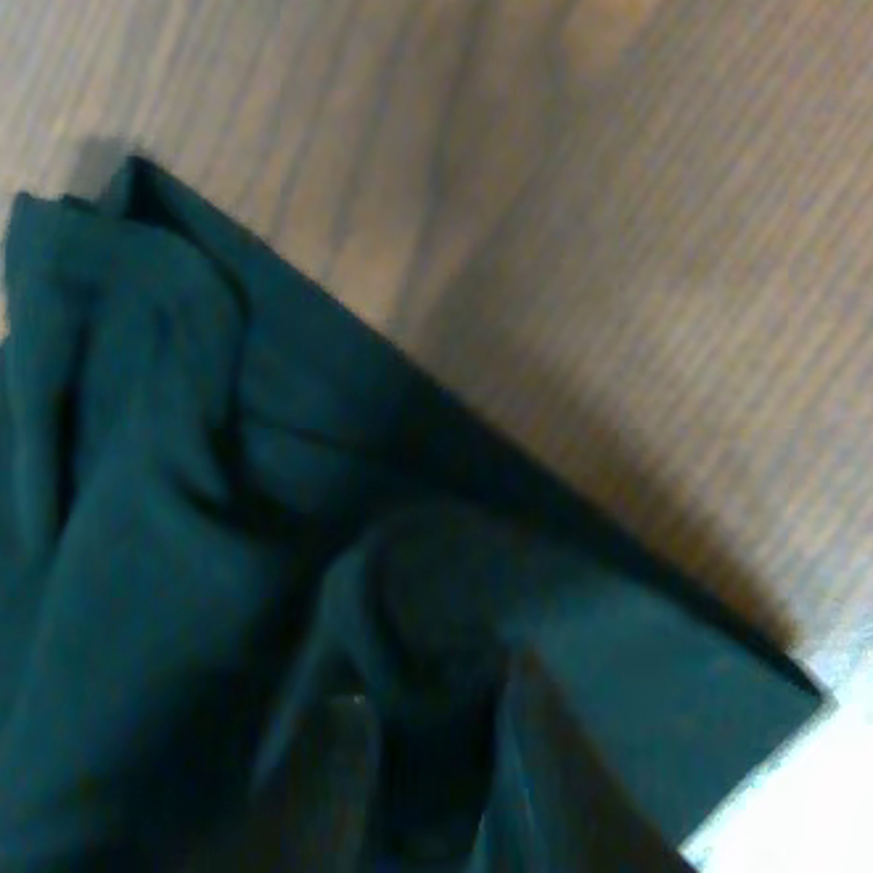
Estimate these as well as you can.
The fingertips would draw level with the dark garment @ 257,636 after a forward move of 11.1 cm.
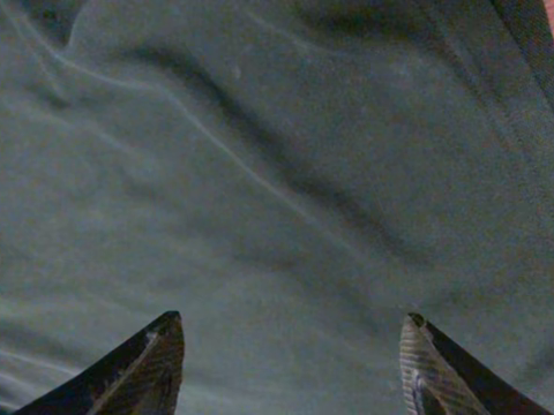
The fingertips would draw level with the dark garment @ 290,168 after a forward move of 10.6 cm.
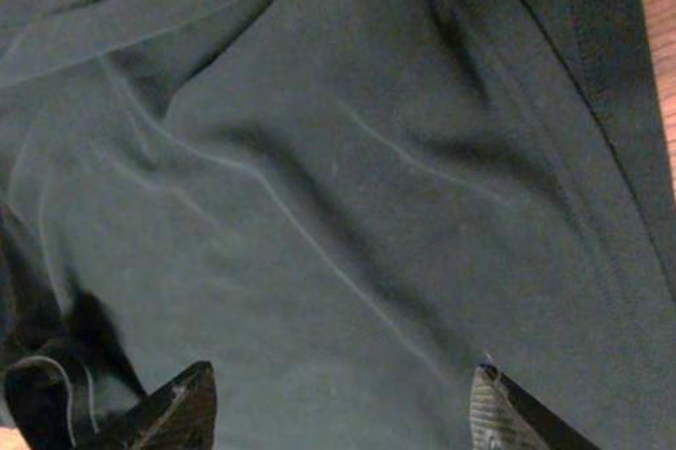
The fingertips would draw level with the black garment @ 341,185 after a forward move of 11.9 cm.
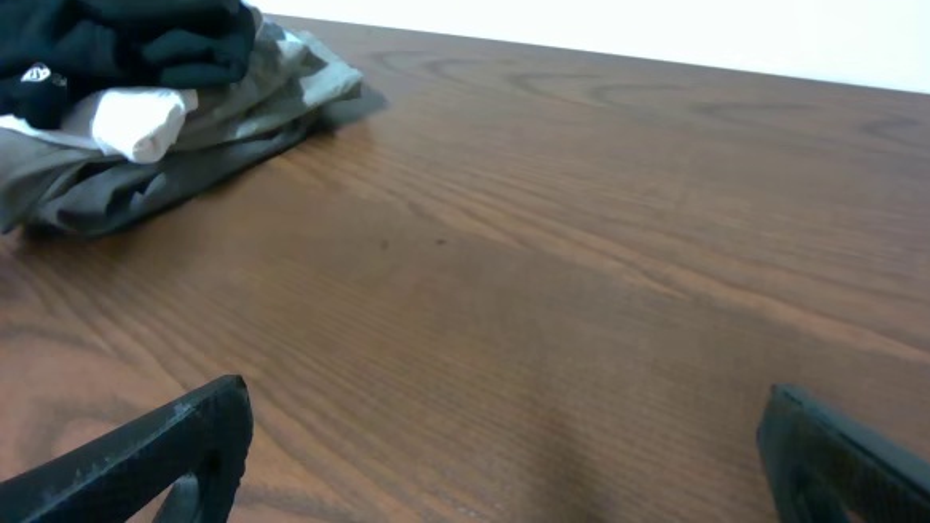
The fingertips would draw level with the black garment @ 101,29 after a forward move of 30.5 cm.
